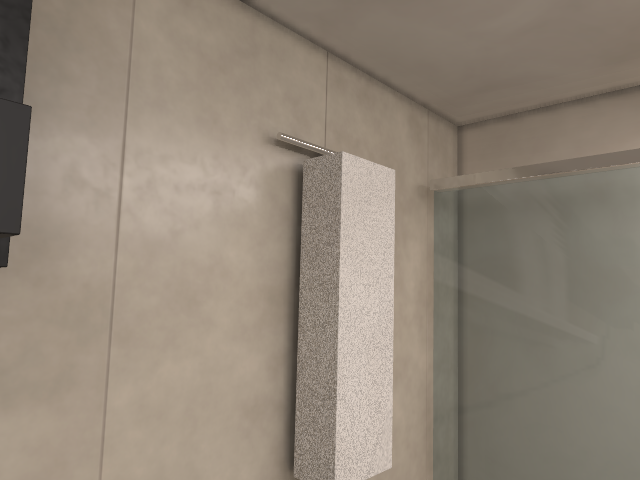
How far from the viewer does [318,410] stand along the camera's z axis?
1.164m

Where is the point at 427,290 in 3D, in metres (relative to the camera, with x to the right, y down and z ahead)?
(0.411, 0.193, 1.796)

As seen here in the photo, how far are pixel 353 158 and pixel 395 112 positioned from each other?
562 millimetres

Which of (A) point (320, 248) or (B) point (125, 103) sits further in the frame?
(A) point (320, 248)

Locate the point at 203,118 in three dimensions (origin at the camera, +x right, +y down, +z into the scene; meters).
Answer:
(-0.270, -0.282, 1.089)

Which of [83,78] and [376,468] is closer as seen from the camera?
[83,78]

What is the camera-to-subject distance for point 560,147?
1754mm

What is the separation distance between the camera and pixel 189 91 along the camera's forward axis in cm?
106.5

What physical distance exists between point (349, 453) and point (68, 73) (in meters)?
1.033

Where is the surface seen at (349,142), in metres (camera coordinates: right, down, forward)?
(0.093, -0.309, 1.486)

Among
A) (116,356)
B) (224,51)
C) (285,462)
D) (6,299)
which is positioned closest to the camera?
(6,299)

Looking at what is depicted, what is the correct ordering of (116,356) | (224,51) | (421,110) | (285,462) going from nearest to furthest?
(116,356), (224,51), (285,462), (421,110)

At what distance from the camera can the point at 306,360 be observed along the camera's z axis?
1207 millimetres

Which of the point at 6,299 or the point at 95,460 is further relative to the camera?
the point at 95,460

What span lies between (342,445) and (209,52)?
0.992 meters

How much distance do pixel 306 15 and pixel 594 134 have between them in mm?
1128

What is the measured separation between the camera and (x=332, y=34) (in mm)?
1334

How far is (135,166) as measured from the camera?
96.3 cm

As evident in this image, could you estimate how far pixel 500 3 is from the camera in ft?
3.838

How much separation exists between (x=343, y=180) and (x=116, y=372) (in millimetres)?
670

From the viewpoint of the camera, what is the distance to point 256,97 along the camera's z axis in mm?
1211

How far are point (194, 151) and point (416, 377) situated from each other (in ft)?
3.753

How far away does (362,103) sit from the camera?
1547 mm
